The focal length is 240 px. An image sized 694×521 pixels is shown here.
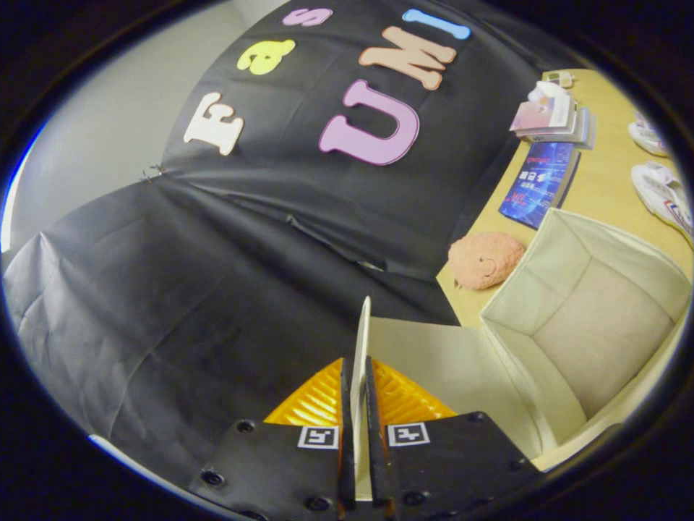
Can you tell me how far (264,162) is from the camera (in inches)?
30.45

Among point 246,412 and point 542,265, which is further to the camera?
point 246,412

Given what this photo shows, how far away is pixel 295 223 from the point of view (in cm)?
82.8

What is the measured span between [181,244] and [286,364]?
0.498 m

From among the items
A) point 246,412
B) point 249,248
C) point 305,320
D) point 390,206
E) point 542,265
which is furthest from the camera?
point 390,206

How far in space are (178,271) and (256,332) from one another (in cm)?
29.0

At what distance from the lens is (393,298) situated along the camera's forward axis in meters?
0.775

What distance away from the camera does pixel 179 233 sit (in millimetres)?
612

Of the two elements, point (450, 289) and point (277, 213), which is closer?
point (450, 289)

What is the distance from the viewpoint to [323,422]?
0.072 meters

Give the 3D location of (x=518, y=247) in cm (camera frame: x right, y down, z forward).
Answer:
(35.6, -3.6, 40.1)

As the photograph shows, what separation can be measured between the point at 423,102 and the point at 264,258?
808 mm

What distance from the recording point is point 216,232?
26.91 inches

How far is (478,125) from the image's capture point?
0.613 meters

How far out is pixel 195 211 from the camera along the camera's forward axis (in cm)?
71.1

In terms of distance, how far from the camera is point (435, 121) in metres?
0.639

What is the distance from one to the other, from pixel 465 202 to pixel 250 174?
2.648ft

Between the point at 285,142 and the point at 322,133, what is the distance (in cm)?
13.7

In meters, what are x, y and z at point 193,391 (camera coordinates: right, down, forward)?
(-0.316, 0.299, 0.332)

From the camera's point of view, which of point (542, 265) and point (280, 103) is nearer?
point (542, 265)

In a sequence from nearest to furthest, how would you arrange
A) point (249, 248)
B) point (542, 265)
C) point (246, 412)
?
1. point (542, 265)
2. point (246, 412)
3. point (249, 248)

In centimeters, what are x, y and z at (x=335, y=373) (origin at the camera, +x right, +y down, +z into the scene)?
(-0.7, 7.0, 11.6)

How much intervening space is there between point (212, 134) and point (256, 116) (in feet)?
0.698
